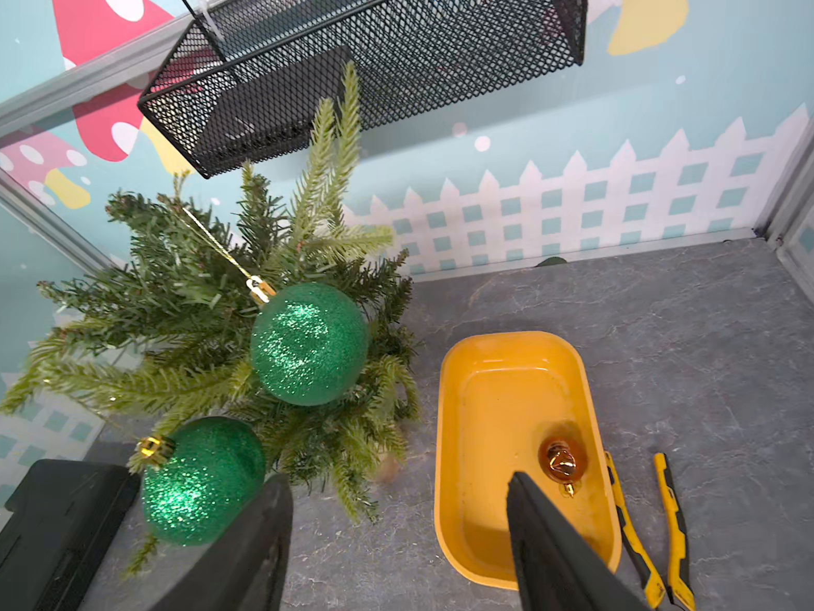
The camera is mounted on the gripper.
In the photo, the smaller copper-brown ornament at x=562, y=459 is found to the right of the gripper.
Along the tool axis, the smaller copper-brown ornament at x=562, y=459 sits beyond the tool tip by 7.8 inches.
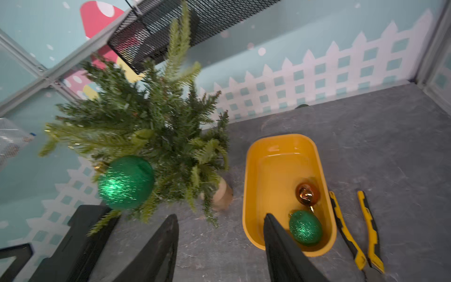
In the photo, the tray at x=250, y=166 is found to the right of the gripper.
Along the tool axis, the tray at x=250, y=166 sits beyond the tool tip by 11.1 inches.
